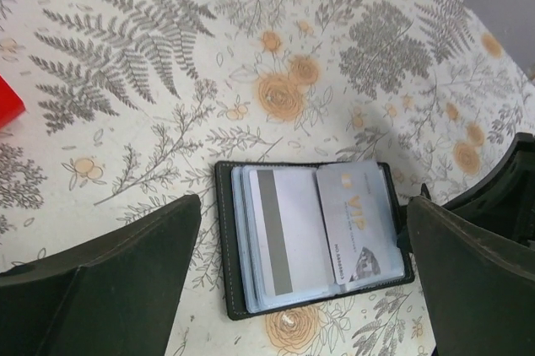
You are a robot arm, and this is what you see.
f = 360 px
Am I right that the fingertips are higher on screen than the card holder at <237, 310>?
yes
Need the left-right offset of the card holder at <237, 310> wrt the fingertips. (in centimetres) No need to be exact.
left: 4 cm
